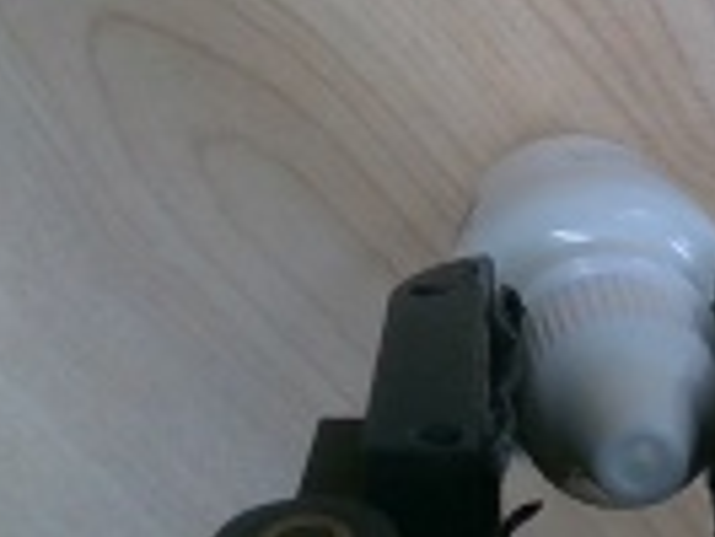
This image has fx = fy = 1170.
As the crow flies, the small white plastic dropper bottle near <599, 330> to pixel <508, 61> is 7.2 cm.
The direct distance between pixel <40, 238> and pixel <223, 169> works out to 2.9 cm.
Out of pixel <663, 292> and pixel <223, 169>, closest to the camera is pixel <663, 292>.
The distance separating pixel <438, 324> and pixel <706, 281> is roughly 3.1 cm.
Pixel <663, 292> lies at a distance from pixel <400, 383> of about 2.9 cm.
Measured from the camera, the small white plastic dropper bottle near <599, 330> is 9.6 cm away.
